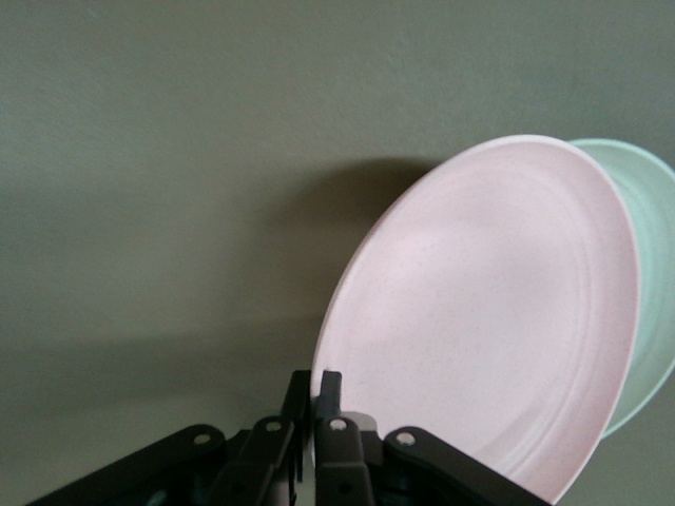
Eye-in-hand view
Estimate how far from the lens the pink plate @ (496, 317) is. I need it in centimetres.
=> 23.7 cm
how far between point (150, 254) and the pink plate @ (496, 317)
I need it in centimetres.
=> 19.0 cm
Let me know the depth of point (490, 33). I need it in centimetres.
=> 21.3 cm
How distant is point (408, 41) from point (593, 196), in centimetres?
=> 12.7 cm
Estimate the camera's range to point (593, 196). I need it in centimetres.
=> 21.6 cm
